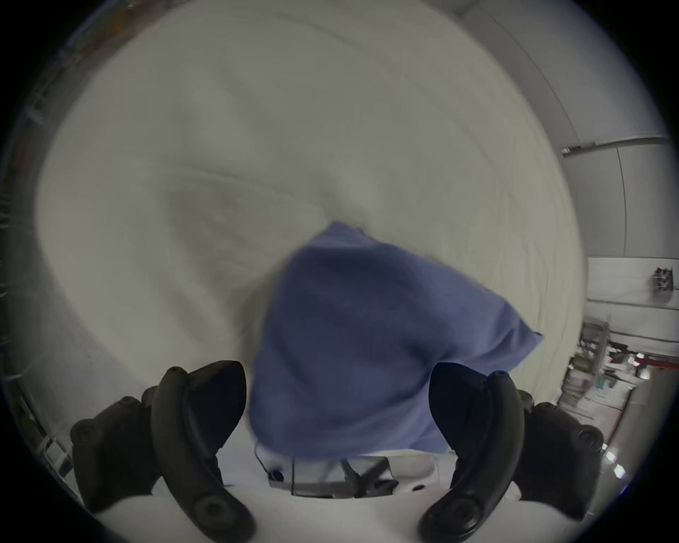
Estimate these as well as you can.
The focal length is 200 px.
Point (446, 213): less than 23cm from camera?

Yes

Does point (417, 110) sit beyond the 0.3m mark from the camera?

No

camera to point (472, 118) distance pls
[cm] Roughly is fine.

Approximately 17cm.

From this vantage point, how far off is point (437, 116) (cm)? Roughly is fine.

Roughly 15cm from the viewpoint.

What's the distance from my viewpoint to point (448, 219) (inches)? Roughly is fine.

Its depth is about 6in.

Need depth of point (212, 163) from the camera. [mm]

108mm or so.

